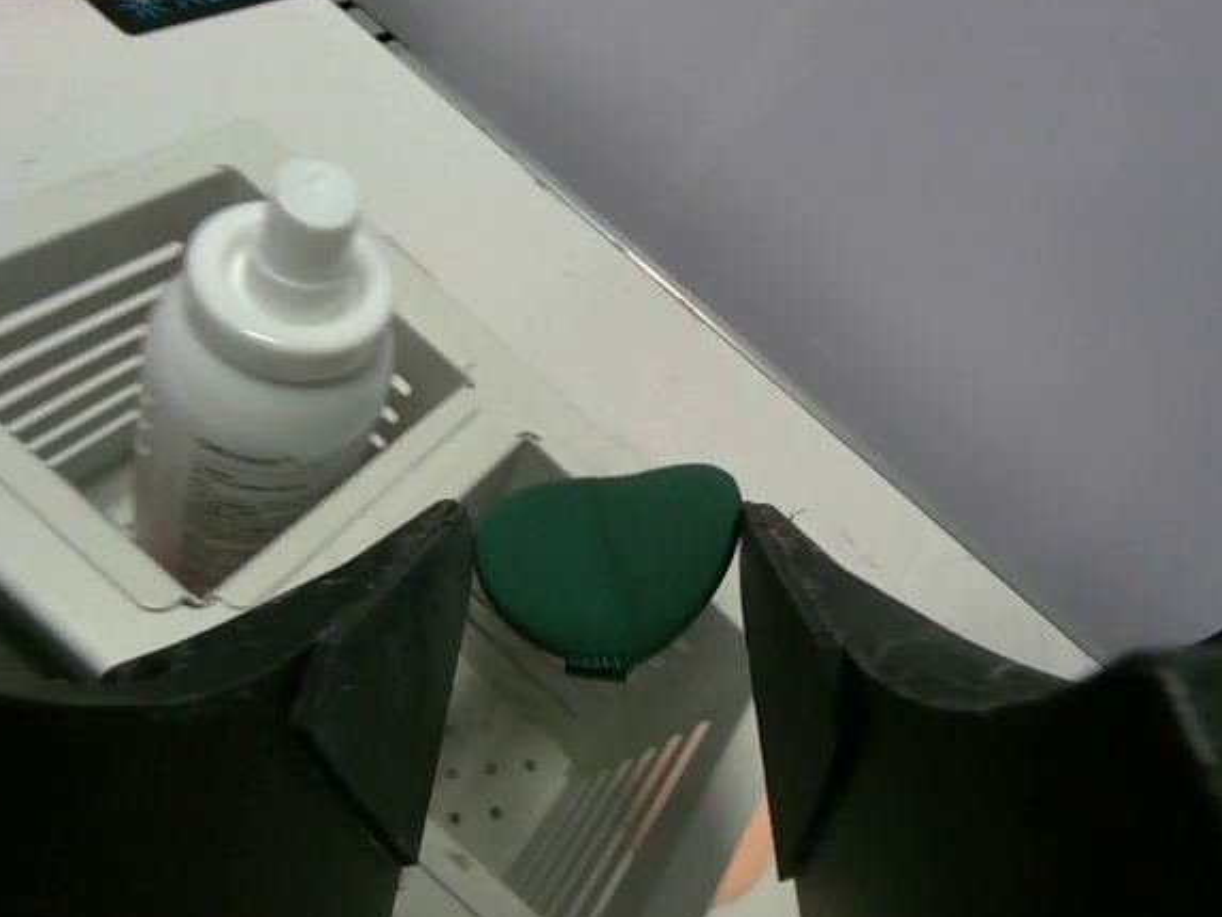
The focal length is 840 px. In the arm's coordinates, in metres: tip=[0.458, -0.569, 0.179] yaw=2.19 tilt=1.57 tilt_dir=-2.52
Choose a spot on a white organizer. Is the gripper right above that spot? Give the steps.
White organizer: pixel (574, 817)
Spot straight below the gripper: (602, 520)
Offset right in the image ≈ 0.045 m (measured in the arm's xy plane; from this camera angle, the point appears left of the landing spot)
Offset up in the image ≈ -0.020 m
Image right, in the arm's axes = (cos(yaw), sin(yaw)) = (cos(2.19), sin(2.19)) = (-0.580, 0.814)
Image up, in the arm's axes = (-sin(yaw), cos(yaw)) = (-0.814, -0.580)
Move = offset right * image right + offset up * image up = 0.045 * (-0.580, 0.814) + (-0.020) * (-0.814, -0.580) = (-0.010, 0.048) m
Goal = tip + move = (0.458, -0.569) + (-0.010, 0.048) = (0.448, -0.521) m
Length of the move = sqrt((-0.010)^2 + 0.048^2) = 0.049 m
Lined up (within 0.02 m)? 0.049 >= 0.02, so no
